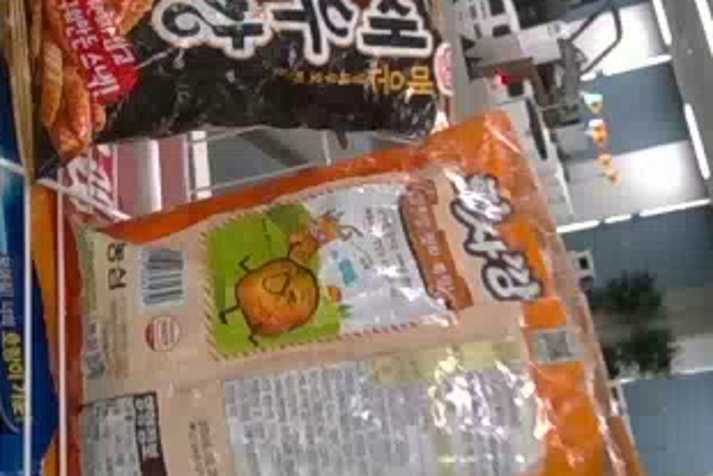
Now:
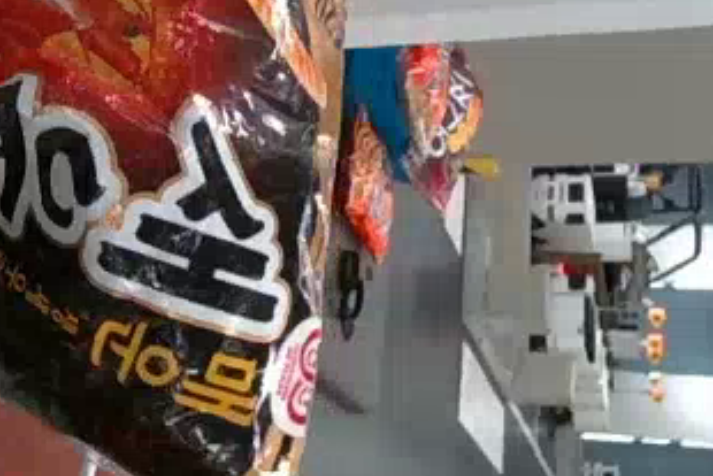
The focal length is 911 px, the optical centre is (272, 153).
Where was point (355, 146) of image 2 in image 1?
out of view
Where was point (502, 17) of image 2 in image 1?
out of view
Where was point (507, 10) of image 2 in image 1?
out of view
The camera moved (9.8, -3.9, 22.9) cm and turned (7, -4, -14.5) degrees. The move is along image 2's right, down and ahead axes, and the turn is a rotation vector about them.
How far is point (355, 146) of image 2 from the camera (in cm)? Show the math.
Same point in image 1: out of view, so can't triangulate
Estimated depth ≈ 128.2 cm
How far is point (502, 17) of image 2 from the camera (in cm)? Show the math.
Same point in image 1: out of view, so can't triangulate
Estimated depth ≈ 23.7 cm
